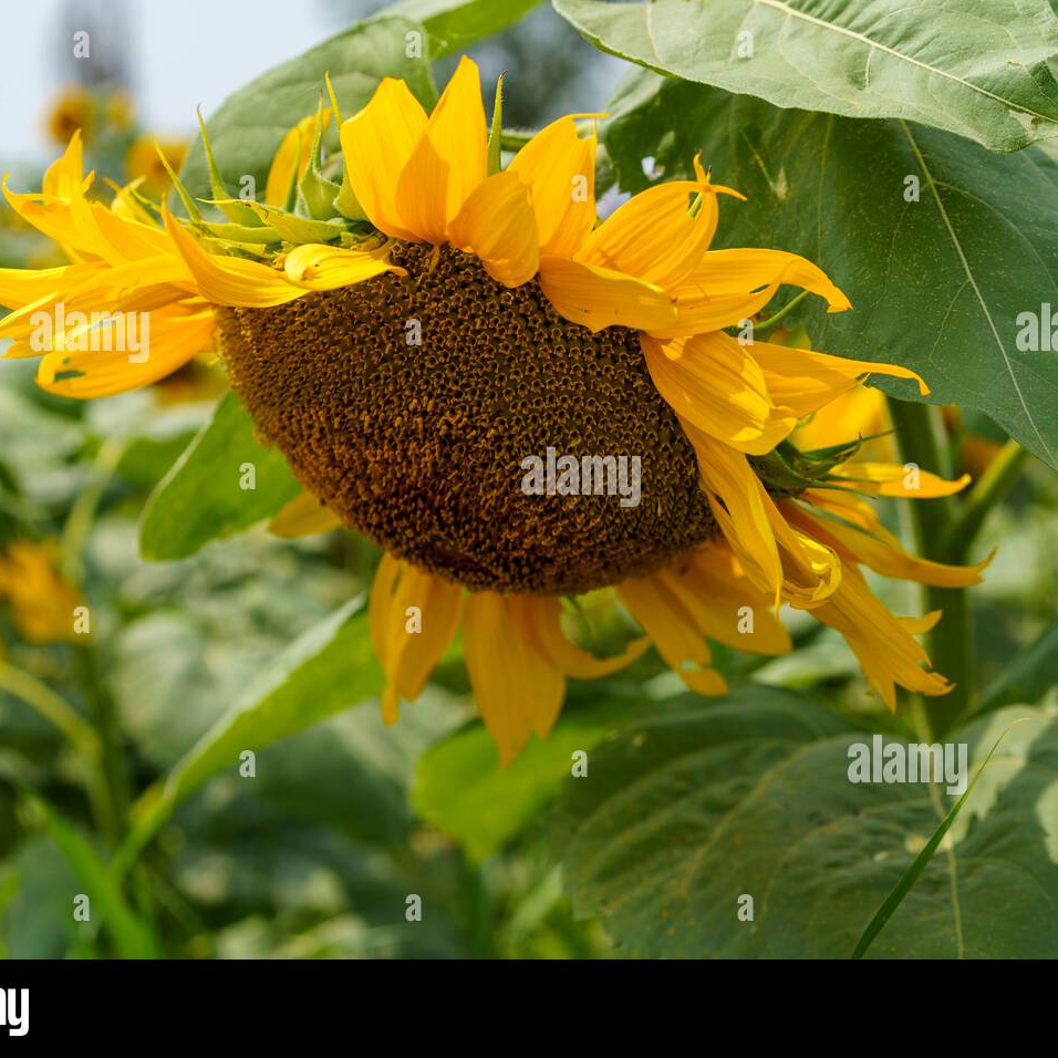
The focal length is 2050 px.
The object referred to as the brown seed disc at column 467, row 425 is roughly 15.0 cm long.
